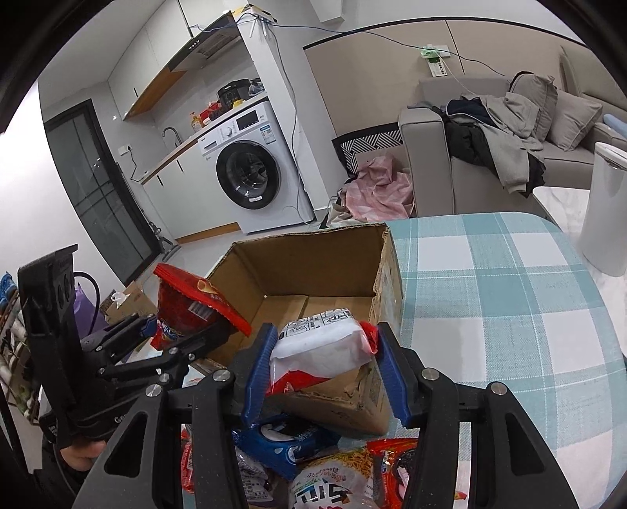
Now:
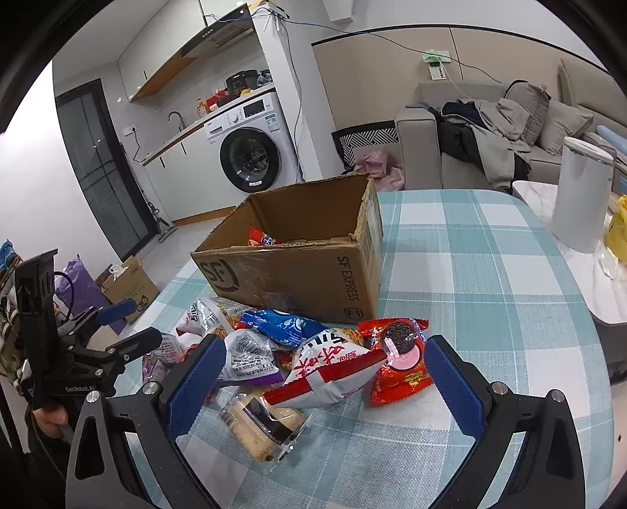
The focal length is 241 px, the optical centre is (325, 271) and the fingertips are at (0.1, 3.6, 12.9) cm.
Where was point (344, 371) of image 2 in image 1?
out of view
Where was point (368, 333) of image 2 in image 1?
[378, 452]
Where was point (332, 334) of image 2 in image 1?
[331, 487]
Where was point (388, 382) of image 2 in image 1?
out of view
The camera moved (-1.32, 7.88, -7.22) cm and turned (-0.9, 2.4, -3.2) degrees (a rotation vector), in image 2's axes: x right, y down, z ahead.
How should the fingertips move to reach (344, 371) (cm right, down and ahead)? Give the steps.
Same point in image 1: out of view, so can't triangulate
Depth by eye: about 14.7 cm
Right of the camera: about 1.3 cm
Down from the camera: about 6.5 cm
Offset = (right, down, depth) - fingertips = (1.3, 6.5, 14.7) - (0.1, 3.6, 12.9) = (1.2, 2.9, 1.8) cm
If I closed now, would that point be between the fingertips? no
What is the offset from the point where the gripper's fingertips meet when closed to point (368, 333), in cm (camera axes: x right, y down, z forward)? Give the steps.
Same point in image 1: (378, 452)
Lens distortion: too large to triangulate
Depth by eye: about 21.2 cm
Right of the camera: about 3.9 cm
Down from the camera: about 5.6 cm
Offset = (right, down, depth) - fingertips = (3.9, 5.6, 21.2) - (0.1, 3.6, 12.9) = (3.8, 2.0, 8.3) cm
If I closed now, would that point be between the fingertips? no
